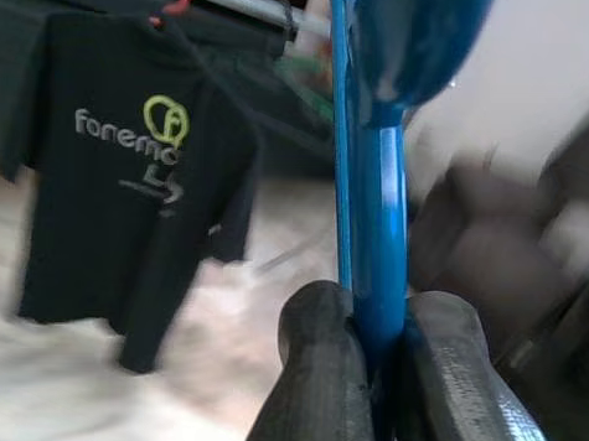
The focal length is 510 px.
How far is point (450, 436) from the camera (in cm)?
6.0
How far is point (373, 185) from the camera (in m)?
0.077
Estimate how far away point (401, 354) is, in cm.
8.2
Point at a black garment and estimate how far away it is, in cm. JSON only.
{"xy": [140, 149], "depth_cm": 79.5}
